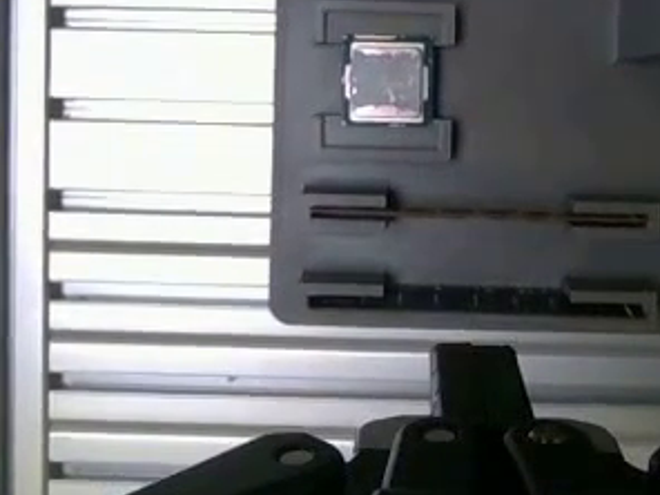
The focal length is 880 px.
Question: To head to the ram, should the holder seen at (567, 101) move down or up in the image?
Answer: Down.

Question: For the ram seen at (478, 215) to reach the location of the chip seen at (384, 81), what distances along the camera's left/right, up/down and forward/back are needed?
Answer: 3.9 centimeters to the left, 5.5 centimeters up, 1.1 centimeters back.

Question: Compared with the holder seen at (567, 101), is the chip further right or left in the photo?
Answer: Left.

